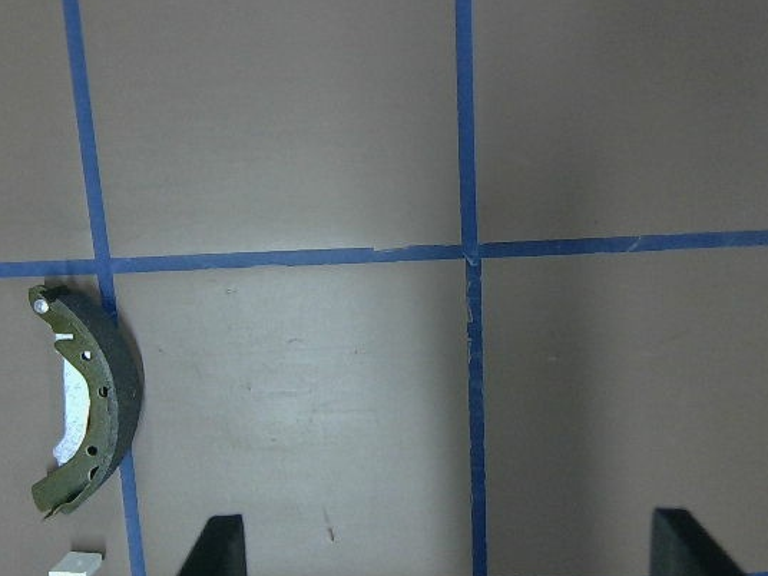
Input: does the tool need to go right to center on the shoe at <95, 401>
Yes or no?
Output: no
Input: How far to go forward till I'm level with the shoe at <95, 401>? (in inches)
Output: about 10.3 in
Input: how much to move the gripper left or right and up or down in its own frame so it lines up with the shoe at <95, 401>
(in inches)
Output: left 8.1 in / down 1.8 in
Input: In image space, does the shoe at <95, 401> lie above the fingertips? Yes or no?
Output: yes
